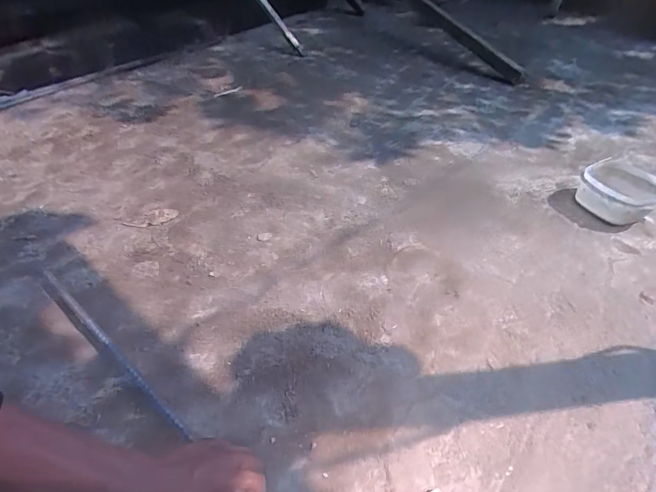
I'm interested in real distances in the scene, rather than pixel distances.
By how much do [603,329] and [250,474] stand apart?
627 mm

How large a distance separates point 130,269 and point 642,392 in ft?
2.906

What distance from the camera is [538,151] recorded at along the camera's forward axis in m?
1.094

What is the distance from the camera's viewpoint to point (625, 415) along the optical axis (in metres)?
0.558

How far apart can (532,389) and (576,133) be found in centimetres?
94.4

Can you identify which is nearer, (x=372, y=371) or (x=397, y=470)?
(x=397, y=470)

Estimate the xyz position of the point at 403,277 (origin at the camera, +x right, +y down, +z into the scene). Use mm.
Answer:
(143, 62, 724)

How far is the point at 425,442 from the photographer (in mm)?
510

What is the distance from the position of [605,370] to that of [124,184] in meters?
1.030

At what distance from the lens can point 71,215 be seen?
2.623 feet

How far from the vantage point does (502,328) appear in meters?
0.654

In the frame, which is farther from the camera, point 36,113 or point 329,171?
point 36,113

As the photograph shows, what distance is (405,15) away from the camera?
1753 mm

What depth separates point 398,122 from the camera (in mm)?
1162

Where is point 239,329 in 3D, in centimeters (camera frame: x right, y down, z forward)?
(-14.9, 14.0, 62.0)

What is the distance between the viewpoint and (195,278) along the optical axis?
0.698 metres

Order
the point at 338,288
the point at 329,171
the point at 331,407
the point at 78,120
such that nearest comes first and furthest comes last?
the point at 331,407 < the point at 338,288 < the point at 329,171 < the point at 78,120

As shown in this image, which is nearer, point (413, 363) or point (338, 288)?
point (413, 363)

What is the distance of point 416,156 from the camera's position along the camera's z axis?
1048 mm

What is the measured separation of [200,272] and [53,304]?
24.7cm

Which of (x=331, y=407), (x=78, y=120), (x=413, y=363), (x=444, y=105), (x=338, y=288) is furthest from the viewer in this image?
(x=444, y=105)

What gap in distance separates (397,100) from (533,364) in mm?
929

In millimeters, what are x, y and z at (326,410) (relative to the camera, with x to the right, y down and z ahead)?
(-3, 235, 532)
